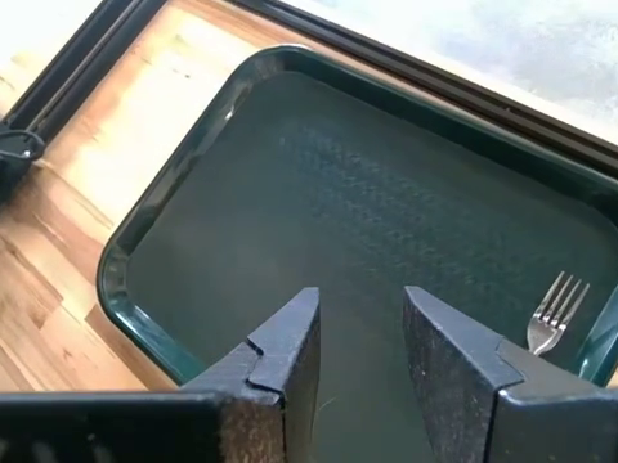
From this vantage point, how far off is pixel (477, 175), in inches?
15.1in.

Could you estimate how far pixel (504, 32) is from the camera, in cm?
42.6cm.

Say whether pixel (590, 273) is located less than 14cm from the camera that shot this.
No.

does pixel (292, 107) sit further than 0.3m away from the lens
Yes.

